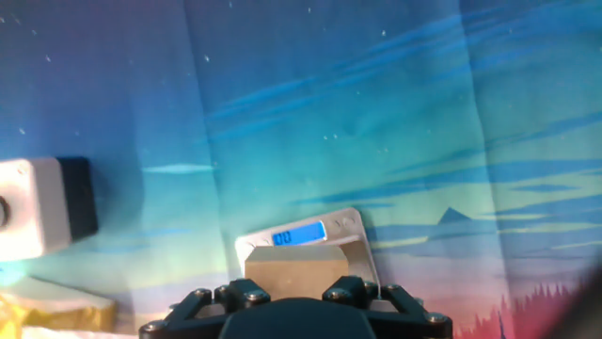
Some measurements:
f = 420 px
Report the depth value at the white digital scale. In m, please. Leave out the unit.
0.354

